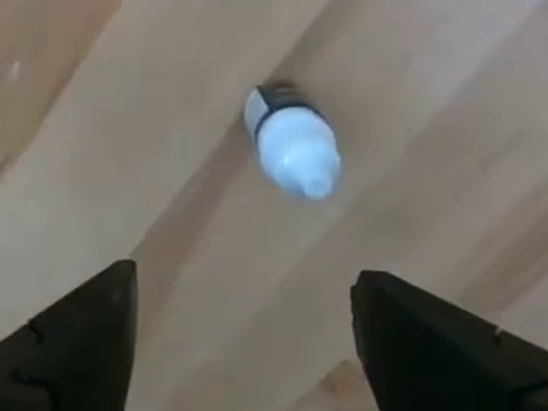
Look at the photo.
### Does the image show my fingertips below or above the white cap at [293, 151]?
Below.

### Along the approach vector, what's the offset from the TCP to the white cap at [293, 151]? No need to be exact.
1 cm.

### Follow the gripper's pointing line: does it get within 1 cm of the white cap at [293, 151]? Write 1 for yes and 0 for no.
0

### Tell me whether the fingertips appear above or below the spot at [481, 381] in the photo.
Above.

